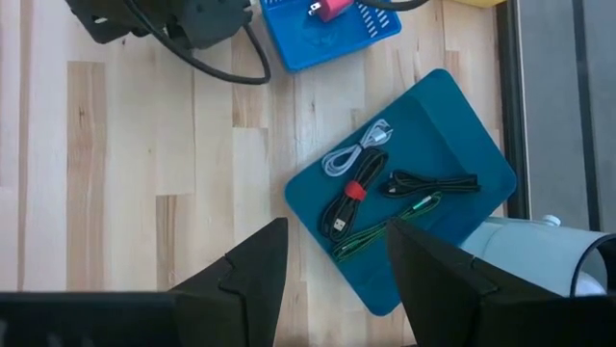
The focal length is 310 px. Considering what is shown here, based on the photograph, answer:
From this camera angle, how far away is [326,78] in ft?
1.36

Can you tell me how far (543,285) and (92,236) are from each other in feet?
1.47

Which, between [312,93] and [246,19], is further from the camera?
[312,93]

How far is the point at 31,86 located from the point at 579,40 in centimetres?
230.5

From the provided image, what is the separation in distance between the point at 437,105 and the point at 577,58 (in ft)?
6.08

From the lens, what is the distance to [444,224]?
42.6 cm

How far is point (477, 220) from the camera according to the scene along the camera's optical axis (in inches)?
15.13

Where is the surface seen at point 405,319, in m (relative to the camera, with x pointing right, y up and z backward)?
(0.132, -0.196, -0.424)

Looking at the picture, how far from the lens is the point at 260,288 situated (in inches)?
2.73

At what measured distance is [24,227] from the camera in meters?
0.33

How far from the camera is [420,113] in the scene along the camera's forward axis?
0.44 m

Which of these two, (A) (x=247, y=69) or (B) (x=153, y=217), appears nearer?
(B) (x=153, y=217)

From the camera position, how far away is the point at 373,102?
429 mm

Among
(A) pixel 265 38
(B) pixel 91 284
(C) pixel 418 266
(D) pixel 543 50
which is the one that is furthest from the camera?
(D) pixel 543 50

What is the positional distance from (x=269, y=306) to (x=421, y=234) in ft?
0.15

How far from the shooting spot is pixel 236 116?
0.39 m

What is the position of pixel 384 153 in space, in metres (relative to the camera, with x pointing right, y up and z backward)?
(0.095, 0.027, -0.394)
